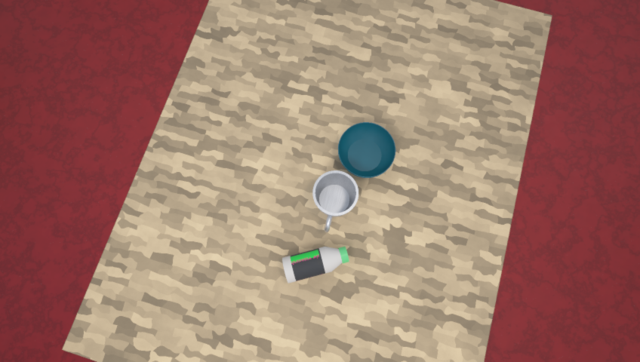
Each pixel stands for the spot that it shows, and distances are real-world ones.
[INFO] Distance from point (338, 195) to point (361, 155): 95 mm
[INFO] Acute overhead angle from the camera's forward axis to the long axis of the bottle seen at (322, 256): 75 deg
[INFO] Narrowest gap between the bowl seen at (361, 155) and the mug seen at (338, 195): 15 mm
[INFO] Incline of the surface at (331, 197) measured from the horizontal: 0 deg
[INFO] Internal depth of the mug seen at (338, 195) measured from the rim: 68 mm
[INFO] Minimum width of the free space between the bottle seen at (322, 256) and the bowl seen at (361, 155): 134 mm
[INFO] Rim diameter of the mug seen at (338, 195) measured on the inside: 74 mm
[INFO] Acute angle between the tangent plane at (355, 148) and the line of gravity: 90 deg
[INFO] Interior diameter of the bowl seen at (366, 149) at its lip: 110 mm
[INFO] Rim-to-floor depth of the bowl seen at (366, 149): 38 mm
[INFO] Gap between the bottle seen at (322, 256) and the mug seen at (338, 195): 27 mm
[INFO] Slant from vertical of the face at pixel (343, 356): 90 deg
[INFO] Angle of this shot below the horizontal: 77 deg
